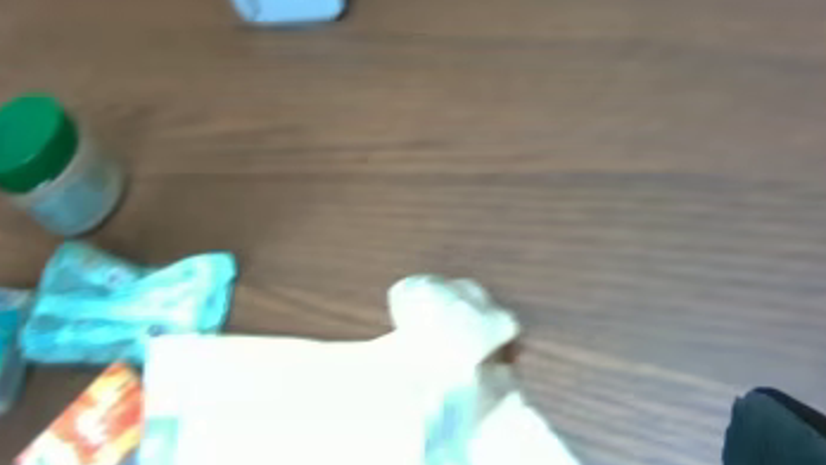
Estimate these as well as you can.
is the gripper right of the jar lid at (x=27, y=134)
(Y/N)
Y.
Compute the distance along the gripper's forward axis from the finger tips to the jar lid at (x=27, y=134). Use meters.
0.373 m.
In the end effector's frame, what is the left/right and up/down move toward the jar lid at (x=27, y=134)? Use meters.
0.215 m to the left and 0.127 m down.
